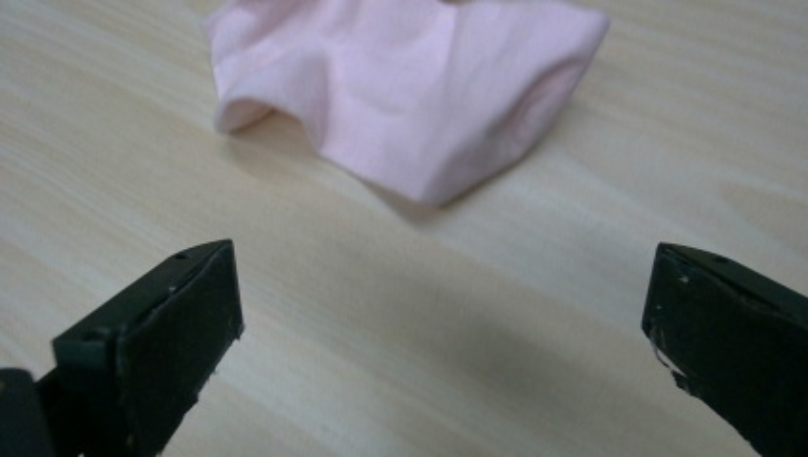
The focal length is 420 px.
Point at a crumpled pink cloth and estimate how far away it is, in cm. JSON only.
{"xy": [420, 86], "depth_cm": 17.1}
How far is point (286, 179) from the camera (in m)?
0.168
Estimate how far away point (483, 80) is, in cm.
15.7
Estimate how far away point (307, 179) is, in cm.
16.7
